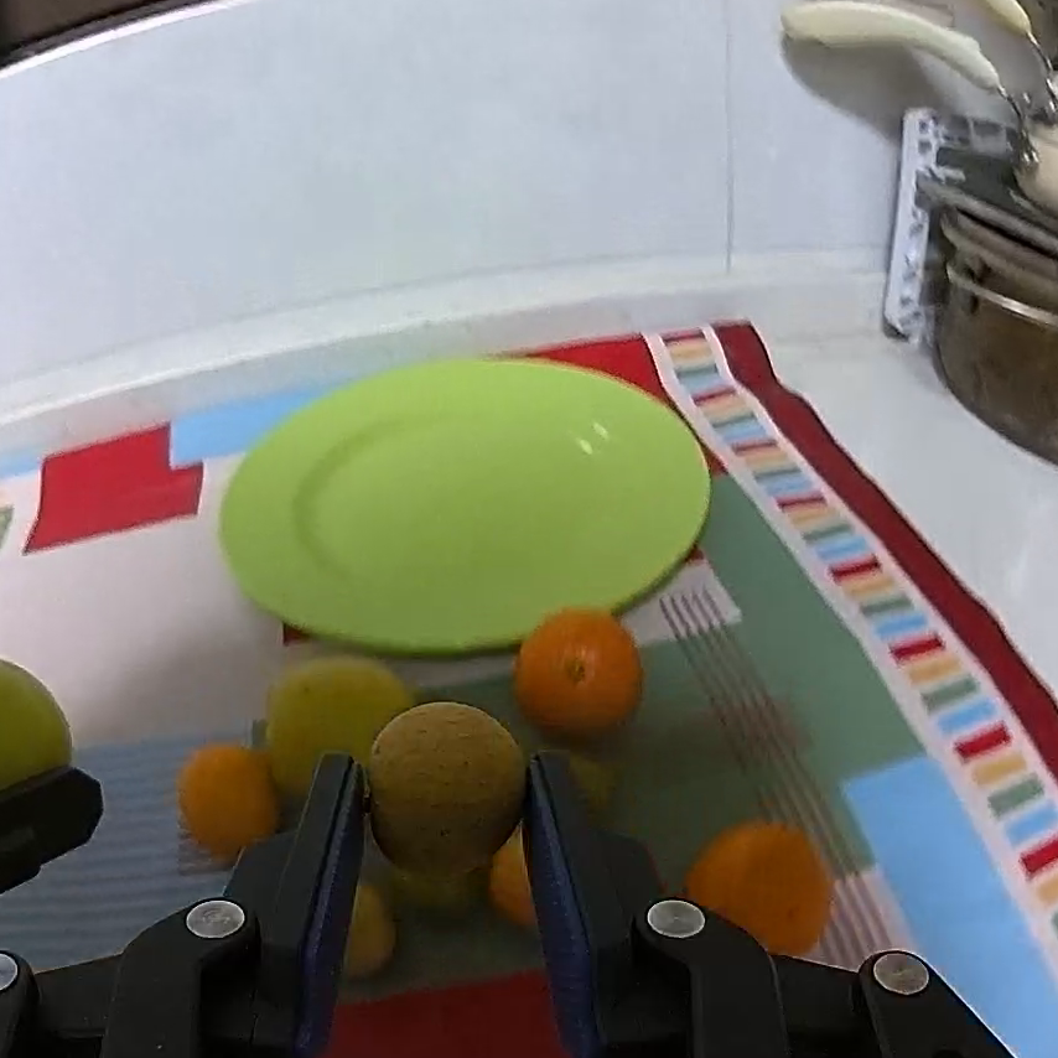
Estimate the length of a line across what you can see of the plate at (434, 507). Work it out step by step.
Physical size ≈ 21.5 cm
Edge pixels: (222, 507), (705, 507)
Size in pixels = 705 − 222 = 483 px
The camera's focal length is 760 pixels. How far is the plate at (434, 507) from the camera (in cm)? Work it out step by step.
Distance = focal length × physical size / size in pixels = 760 × 21.5 / 483 = 33.8 cm
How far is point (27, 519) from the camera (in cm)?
39.5
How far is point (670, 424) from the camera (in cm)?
35.4
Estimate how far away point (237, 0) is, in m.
0.30
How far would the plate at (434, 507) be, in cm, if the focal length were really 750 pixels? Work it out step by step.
Distance = focal length × physical size / size in pixels = 750 × 21.5 / 483 = 33.4 cm
